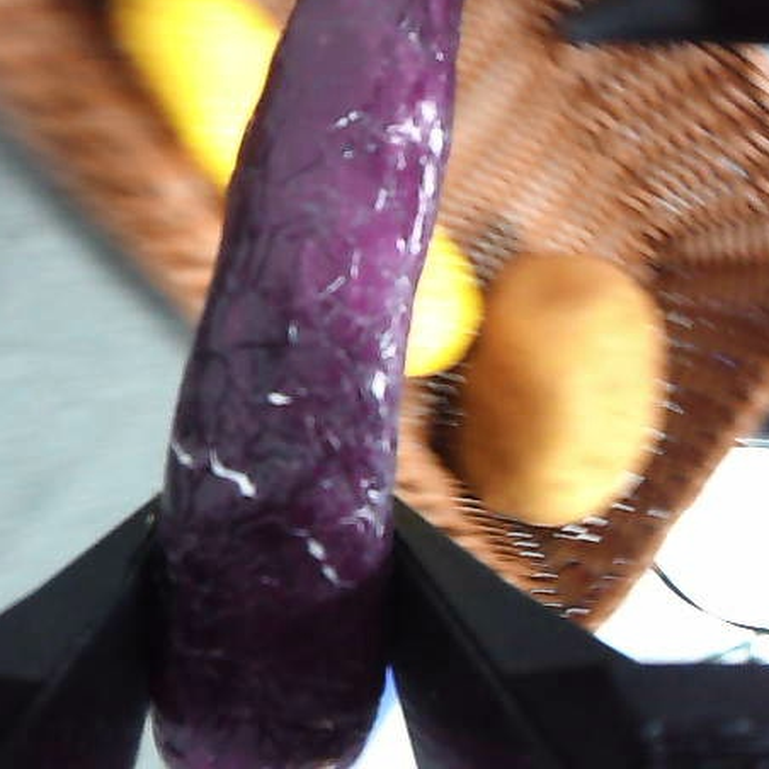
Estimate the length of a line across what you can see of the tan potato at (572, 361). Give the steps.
True size: about 10.5 cm
Endpoints: (532, 523), (598, 259)
Size in the image = sqrt((598 - 532)^2 + (523 - 259)^2) = 272 px
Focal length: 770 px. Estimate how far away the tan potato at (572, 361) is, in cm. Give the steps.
Distance from the camera = focal length * true size / size in the image = 770 * 10.5 / 272 = 29.7 cm
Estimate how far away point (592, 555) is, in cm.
31.1
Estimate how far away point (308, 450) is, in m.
0.10
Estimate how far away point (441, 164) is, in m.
0.11
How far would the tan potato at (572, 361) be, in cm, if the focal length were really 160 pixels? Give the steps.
Distance from the camera = focal length * true size / size in the image = 160 * 10.5 / 272 = 6.2 cm
